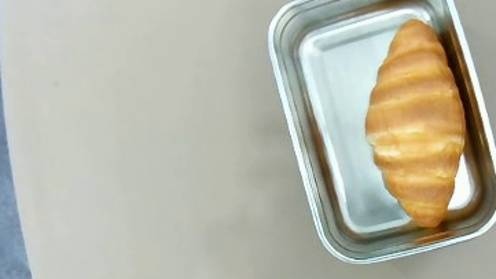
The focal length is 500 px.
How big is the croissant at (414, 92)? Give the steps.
Physical size ≈ 14.6 cm
Edge pixels: (414, 21), (414, 223)
Apparent size = 223 − 21 = 202 px
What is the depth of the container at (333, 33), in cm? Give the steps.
Physical size ≈ 12.8 cm
Edge pixels: (293, 141), (479, 92)
Apparent size = √((479 − 293)² + (141 − 92)²) = 192 px
Distance from the camera = focal length × physical size ÷ apparent size = 500 × 12.8 ÷ 192 = 33.3 cm
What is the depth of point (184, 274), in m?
0.422
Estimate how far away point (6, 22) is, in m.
0.449
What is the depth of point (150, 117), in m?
0.417
